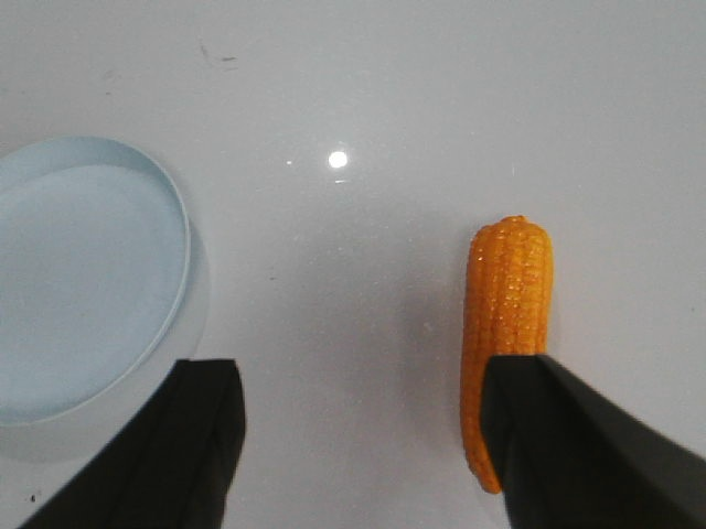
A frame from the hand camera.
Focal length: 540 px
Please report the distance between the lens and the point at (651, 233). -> 0.320 m
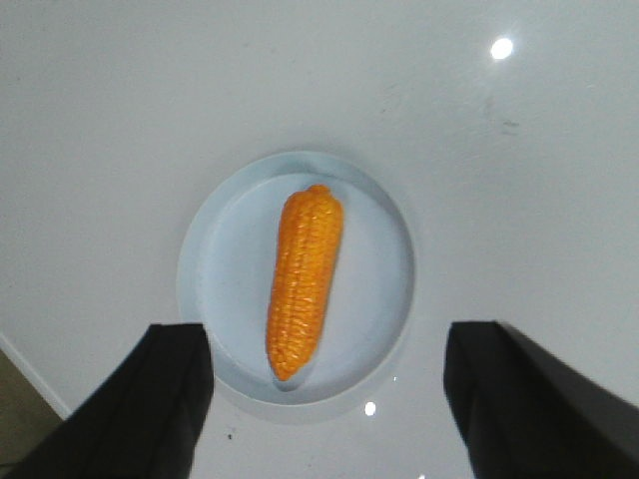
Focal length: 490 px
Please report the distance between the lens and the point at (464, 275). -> 0.349 m
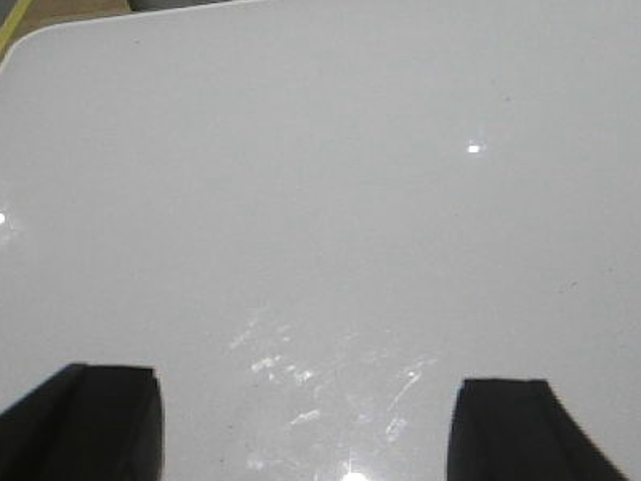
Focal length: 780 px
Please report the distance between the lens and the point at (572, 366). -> 0.430 m
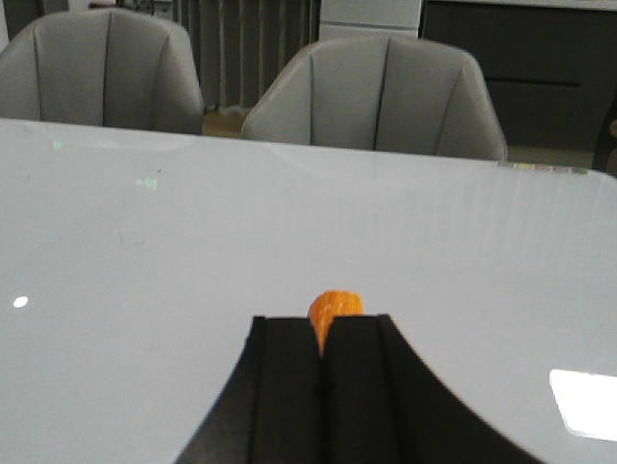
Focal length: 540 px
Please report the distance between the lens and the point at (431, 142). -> 0.997 m
